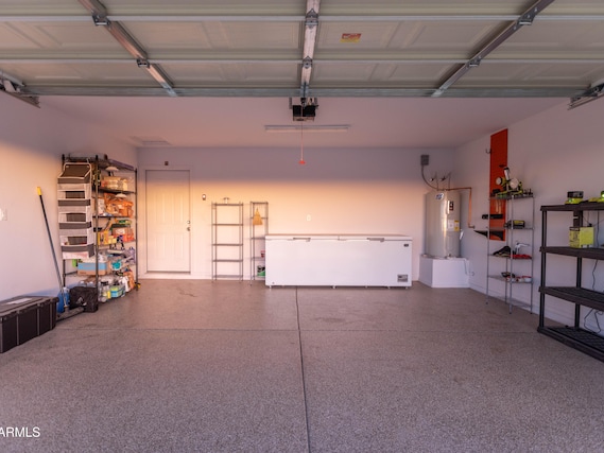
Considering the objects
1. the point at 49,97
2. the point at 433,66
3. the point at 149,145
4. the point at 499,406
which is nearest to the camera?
the point at 499,406

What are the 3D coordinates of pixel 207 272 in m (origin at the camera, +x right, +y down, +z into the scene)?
(-1.89, 0.91, 6.35)

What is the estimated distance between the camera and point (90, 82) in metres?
3.26

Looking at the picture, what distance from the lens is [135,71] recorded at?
9.88 feet

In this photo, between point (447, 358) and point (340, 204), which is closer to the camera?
point (447, 358)

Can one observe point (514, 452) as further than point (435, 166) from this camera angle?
No

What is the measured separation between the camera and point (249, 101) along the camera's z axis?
3.74 meters

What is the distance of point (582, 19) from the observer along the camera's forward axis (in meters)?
2.13

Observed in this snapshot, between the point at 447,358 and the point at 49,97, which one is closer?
the point at 447,358

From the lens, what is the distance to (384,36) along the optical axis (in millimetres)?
2416

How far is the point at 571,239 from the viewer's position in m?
3.26

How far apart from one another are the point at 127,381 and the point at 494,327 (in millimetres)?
3767

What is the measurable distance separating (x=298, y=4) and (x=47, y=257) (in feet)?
13.6

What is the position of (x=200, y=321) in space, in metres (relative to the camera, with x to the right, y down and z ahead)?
(-1.22, 1.15, 3.81)

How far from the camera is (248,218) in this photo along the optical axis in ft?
20.5

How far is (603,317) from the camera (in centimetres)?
327

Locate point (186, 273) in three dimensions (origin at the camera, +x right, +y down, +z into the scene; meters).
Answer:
(-2.32, 0.93, 6.37)

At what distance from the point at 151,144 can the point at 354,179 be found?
3.96 metres

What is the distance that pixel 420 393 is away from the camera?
2.29 metres

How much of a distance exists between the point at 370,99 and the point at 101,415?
12.3 ft

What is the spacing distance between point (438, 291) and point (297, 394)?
3960 millimetres

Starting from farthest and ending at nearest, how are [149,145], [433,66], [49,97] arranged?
1. [149,145]
2. [49,97]
3. [433,66]

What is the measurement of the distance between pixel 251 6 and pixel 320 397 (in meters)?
2.71
